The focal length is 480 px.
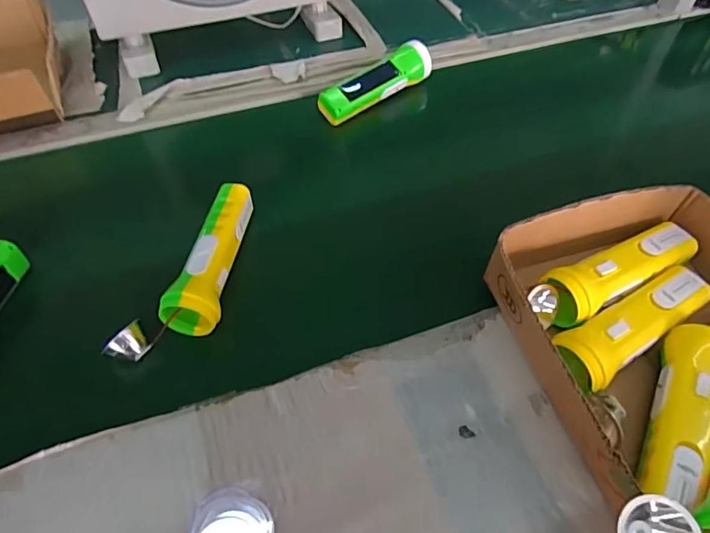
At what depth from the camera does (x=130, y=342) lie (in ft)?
1.382

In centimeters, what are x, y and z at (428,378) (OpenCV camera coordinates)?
(6.3, 9.5, 41.2)

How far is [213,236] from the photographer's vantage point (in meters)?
0.463

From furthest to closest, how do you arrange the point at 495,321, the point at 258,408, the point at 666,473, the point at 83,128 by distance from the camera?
the point at 83,128 > the point at 495,321 > the point at 258,408 > the point at 666,473

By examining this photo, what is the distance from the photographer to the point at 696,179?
54.48 inches

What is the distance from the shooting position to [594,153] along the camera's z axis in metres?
0.998

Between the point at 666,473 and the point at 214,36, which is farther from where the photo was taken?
the point at 214,36

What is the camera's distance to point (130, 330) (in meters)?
0.422

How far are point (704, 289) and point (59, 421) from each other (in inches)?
25.50

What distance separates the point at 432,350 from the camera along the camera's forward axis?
0.430 meters

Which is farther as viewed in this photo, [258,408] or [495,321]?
[495,321]

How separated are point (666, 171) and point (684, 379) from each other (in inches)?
47.76

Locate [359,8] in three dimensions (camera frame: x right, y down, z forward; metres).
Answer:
(0.007, -0.429, 0.806)

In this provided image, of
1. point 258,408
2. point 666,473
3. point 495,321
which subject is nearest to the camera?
point 666,473

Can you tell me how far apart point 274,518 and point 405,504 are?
3.70 inches

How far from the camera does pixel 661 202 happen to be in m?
0.448

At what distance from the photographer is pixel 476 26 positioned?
76.9 cm

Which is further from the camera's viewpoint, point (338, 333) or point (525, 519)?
point (338, 333)

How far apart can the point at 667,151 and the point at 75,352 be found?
57.69 inches

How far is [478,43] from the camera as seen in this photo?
2.370ft

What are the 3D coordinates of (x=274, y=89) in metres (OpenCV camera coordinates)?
(-0.110, -0.242, 0.666)

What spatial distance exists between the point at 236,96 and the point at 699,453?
2.067 feet

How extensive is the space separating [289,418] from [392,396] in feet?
0.280
